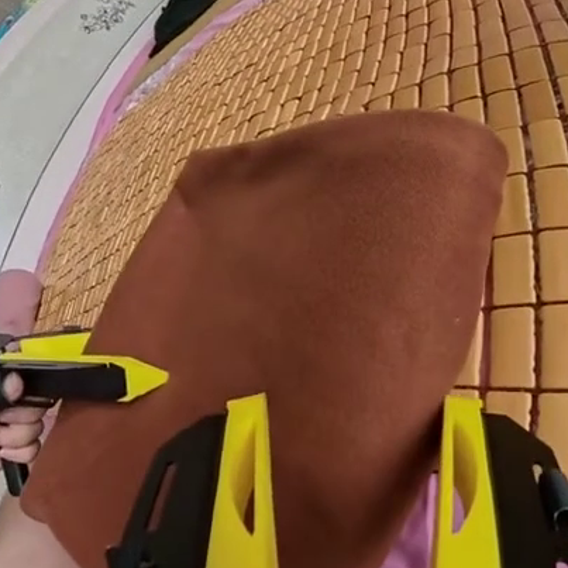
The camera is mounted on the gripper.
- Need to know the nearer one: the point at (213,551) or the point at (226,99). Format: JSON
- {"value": "point at (213,551)"}
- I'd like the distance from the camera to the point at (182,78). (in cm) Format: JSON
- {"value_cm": 89}
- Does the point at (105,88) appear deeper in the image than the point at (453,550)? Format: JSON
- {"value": true}
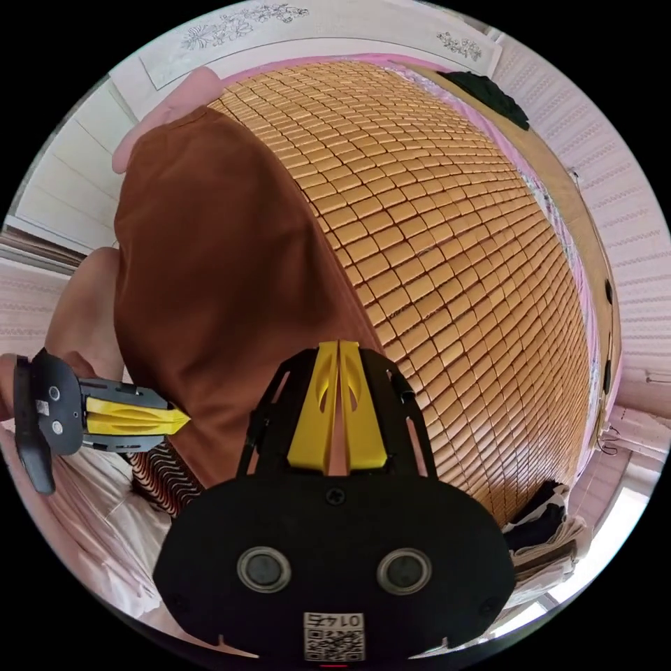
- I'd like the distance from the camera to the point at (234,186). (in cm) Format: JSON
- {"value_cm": 20}
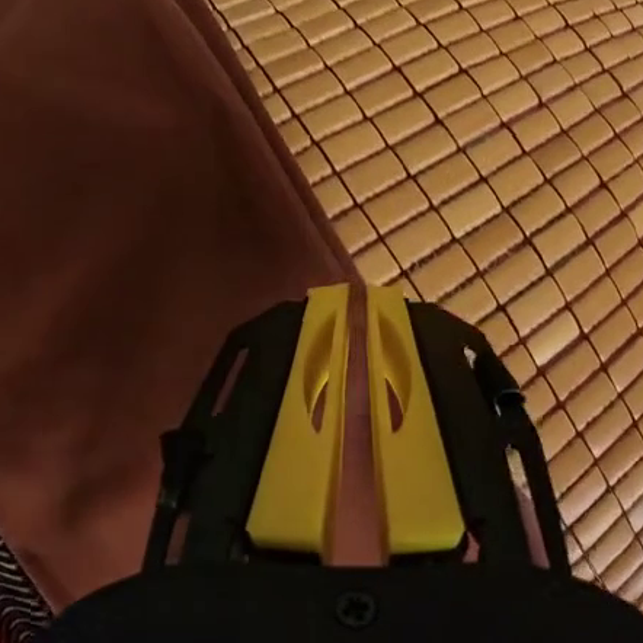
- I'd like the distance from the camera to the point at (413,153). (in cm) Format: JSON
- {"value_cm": 26}
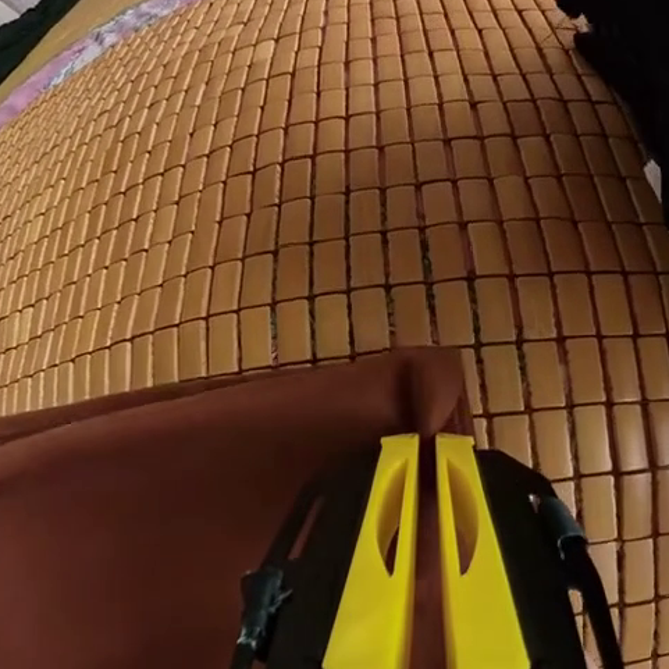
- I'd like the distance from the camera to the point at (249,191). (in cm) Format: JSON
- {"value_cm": 33}
